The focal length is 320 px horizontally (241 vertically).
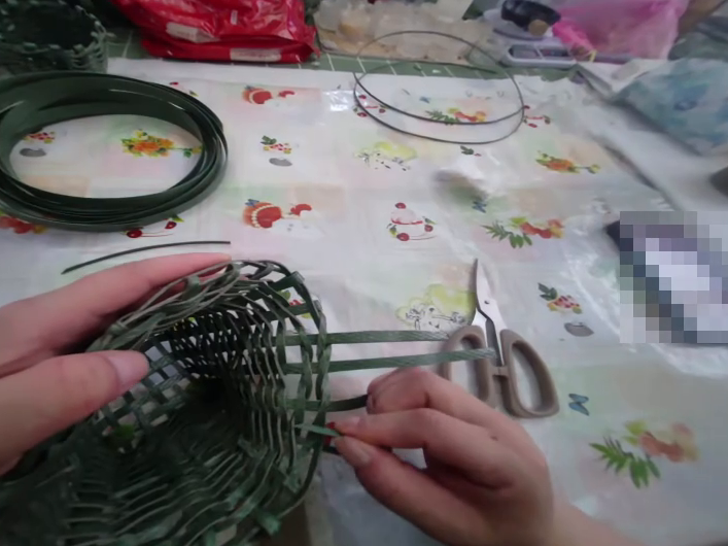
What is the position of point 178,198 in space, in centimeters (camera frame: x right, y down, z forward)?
(-16.8, -9.1, 26.3)

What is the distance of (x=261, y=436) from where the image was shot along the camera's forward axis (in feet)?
0.52

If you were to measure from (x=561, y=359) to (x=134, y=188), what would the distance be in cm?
42.8

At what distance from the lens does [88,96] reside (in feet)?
0.86

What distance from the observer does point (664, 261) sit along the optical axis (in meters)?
0.41

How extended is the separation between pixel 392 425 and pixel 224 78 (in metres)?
0.53

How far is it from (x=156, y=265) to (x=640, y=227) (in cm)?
47.1

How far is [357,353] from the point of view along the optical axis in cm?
25.6

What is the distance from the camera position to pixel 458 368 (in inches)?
11.14

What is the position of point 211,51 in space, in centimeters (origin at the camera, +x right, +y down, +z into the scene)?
(-20.2, -39.4, 39.2)

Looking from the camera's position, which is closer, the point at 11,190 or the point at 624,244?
the point at 11,190

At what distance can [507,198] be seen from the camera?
16.26 inches

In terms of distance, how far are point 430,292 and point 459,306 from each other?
3.1 centimetres

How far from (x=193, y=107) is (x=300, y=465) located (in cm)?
39.2

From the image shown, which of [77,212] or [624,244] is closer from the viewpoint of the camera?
[77,212]

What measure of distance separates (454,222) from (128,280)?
326 mm

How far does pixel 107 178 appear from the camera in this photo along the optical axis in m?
0.26

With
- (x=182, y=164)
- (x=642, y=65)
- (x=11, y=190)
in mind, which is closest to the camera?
(x=11, y=190)

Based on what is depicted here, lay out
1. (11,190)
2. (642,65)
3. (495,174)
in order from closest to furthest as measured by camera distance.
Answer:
(11,190)
(495,174)
(642,65)

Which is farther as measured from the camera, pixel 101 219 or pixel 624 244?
pixel 624 244

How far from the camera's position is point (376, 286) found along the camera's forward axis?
28.8cm

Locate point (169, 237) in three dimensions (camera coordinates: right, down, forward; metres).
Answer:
(-0.168, -0.041, 0.251)

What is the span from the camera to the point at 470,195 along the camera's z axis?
39.9 centimetres
